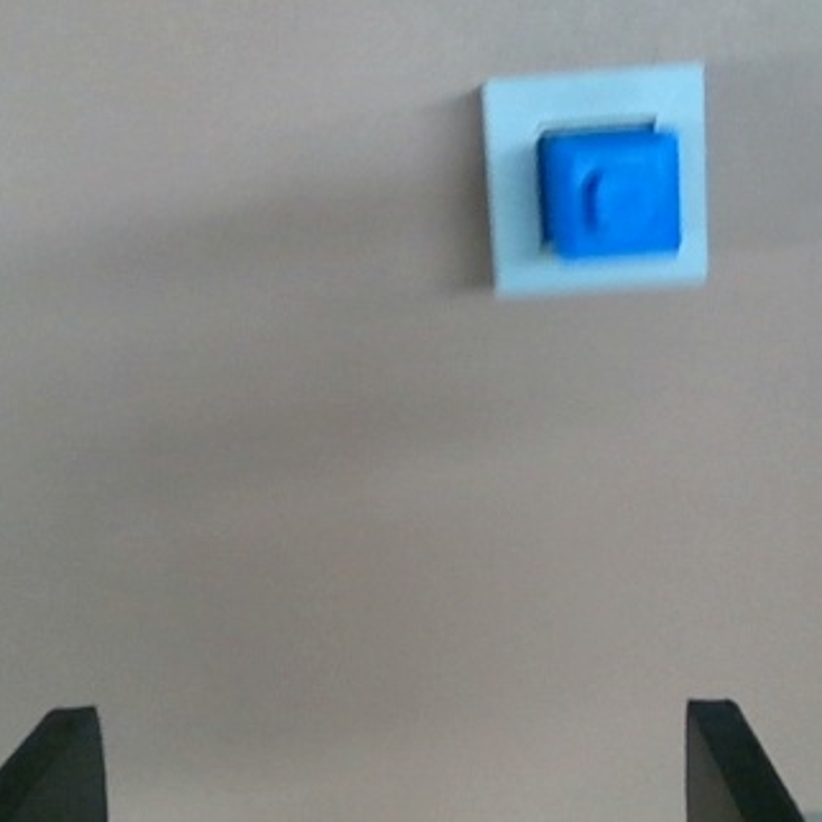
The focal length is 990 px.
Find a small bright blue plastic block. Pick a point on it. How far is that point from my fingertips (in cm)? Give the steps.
Where the fingertips would meet: at (404, 697), depth ≈ 15.5 cm
Small bright blue plastic block: at (611, 185), depth ≈ 39.3 cm
Ahead = object depth − fingertip depth = 39.3 − 15.5 = 23.8 cm
Right of the fingertips ≈ 6.8 cm
Down from the fingertips ≈ -12.3 cm
Distance = √(ahead² + right² + down²) = √(23.8² + 6.8² + (-12.3)²) = 27.6 cm
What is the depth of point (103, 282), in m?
0.50
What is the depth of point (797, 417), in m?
0.52
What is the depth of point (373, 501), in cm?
52.8
